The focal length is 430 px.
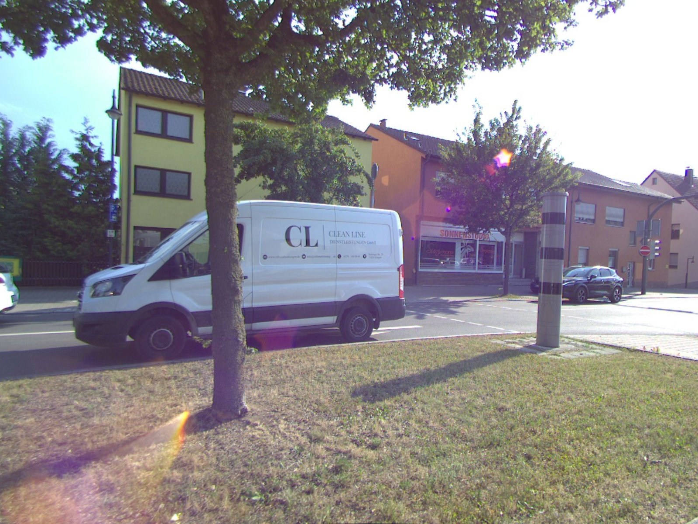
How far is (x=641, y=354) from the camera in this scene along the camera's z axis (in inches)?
257

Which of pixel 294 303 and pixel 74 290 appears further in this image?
pixel 74 290

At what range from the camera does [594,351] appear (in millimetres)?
6989

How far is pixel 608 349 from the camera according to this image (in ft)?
23.9

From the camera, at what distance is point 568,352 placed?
6.83m

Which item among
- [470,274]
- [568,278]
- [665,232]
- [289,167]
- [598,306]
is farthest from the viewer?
[665,232]

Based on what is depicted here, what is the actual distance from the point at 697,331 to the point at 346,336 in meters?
8.61

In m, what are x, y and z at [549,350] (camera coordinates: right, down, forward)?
(3.31, 1.40, 6.89)

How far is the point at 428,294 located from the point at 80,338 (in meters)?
13.1

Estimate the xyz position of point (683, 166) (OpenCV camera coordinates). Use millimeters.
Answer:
(33332, -9115, 40970)

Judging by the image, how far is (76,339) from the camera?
24.3 feet

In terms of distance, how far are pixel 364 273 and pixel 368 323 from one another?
913 millimetres

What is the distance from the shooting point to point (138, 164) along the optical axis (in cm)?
1693

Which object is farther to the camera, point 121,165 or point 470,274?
point 470,274

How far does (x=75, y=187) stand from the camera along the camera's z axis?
16767 millimetres

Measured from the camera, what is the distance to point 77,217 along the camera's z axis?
1648 cm

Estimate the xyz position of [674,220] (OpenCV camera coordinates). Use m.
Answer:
(30.48, -3.75, 38.55)

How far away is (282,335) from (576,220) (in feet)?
90.4

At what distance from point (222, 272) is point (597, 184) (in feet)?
105

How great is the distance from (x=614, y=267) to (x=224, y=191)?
116ft

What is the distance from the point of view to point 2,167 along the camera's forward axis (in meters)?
19.1

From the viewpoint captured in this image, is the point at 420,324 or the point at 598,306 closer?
the point at 420,324

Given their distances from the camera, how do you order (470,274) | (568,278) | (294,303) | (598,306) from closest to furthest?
1. (294,303)
2. (598,306)
3. (568,278)
4. (470,274)
